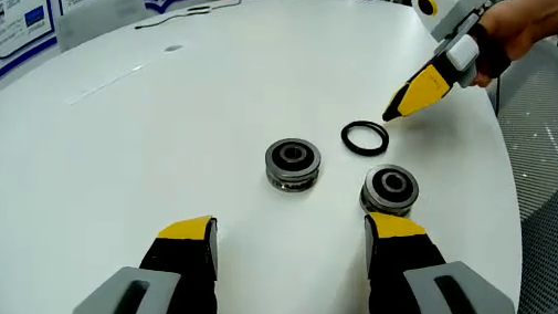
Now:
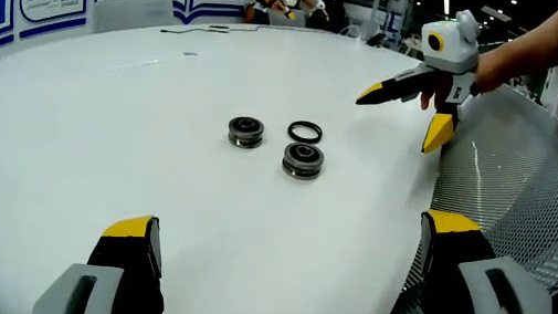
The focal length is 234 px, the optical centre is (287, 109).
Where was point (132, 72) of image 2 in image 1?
[107, 93]
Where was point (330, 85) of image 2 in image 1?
[354, 55]
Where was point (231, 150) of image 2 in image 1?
[282, 200]
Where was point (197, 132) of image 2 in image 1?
[219, 178]
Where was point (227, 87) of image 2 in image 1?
[234, 86]
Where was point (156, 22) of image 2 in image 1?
[129, 20]
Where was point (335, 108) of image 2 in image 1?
[377, 88]
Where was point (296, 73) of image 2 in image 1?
[309, 46]
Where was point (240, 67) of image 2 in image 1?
[240, 53]
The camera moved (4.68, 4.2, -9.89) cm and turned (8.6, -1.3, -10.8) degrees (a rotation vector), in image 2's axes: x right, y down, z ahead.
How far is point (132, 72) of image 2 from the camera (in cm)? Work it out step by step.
In image 1: (107, 93)
Lens distortion: too large to triangulate
Depth by eye ≈ 39.6 cm
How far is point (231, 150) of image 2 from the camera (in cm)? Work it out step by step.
In image 1: (282, 200)
Lens distortion: small
Without the rotation = (282, 200) rotated by (-8.6, 1.3, 10.8) degrees = (265, 241)
Parallax in y = 241 - 150 = 91 px
Pixels from centre = 241 - 109 = 132 px
Depth = (focal length · move down - pixels from centre · move ahead) / parallax = (234 · 4.2 - 132 · (-9.89)) / 91 = (982.8 - (-1305.48)) / 91 = 2288.28 / 91 = 25.1 cm
